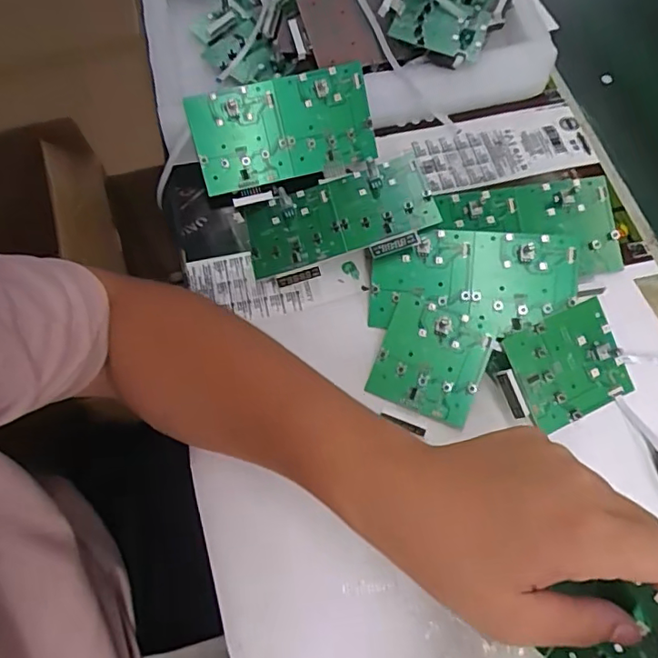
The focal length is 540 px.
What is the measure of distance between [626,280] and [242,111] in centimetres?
34.3

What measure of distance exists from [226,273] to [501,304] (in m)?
0.216

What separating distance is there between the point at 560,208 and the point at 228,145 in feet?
0.906

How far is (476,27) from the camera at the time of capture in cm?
46.0

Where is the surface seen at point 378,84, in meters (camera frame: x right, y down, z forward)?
(0.043, -0.215, 0.469)

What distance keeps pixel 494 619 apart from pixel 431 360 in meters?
0.187

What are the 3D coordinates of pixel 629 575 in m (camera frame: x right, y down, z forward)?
(0.127, 0.104, 0.227)

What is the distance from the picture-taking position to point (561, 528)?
0.746 ft

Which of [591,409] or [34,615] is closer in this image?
[34,615]

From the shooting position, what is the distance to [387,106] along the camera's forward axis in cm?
47.8

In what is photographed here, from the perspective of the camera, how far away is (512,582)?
233mm

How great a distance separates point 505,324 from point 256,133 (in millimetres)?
257

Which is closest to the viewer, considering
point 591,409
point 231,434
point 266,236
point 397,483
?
point 397,483

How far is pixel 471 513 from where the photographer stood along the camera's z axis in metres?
0.242

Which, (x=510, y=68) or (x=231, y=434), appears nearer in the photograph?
(x=231, y=434)

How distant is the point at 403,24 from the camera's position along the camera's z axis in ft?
1.537

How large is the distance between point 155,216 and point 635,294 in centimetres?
54.2

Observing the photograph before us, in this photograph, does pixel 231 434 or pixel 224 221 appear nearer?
pixel 231 434

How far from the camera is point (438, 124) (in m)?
0.500

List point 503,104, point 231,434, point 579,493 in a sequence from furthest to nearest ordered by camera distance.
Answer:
1. point 503,104
2. point 231,434
3. point 579,493

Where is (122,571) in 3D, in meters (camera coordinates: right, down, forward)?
(-0.176, 0.207, 0.457)

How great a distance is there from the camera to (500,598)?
234mm

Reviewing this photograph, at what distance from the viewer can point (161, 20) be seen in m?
0.517
